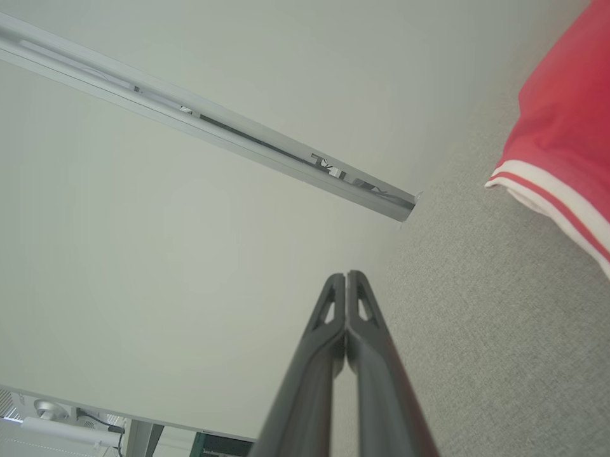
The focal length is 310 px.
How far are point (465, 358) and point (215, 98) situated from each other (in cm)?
66.0

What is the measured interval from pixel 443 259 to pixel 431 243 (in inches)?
1.66

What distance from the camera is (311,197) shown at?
740 millimetres

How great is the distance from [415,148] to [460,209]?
411 millimetres

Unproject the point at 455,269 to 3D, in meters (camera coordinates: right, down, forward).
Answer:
(0.137, 0.037, 0.269)

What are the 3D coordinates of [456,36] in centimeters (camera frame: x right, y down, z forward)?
(28.8, -36.7, 58.6)

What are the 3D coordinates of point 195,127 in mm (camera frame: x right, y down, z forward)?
(-230, -214, 713)

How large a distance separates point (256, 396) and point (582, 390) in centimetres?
101.9

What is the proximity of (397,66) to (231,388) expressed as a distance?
0.995 meters

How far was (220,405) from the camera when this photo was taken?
101.6 cm

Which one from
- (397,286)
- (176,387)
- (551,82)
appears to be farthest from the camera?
(176,387)

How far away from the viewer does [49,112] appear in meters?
0.716

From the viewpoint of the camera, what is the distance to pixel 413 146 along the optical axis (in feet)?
2.211

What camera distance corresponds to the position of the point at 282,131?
0.693 meters

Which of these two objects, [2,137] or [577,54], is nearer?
[577,54]

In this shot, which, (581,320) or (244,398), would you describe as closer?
(581,320)

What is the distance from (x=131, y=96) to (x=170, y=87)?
3.17 inches

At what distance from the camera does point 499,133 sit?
295 mm

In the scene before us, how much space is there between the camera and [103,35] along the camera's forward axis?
25.35 inches

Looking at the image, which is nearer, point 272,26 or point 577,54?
point 577,54

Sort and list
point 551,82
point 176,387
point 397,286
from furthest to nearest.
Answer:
point 176,387 → point 397,286 → point 551,82

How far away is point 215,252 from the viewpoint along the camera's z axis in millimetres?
813

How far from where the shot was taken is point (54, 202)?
0.795 metres
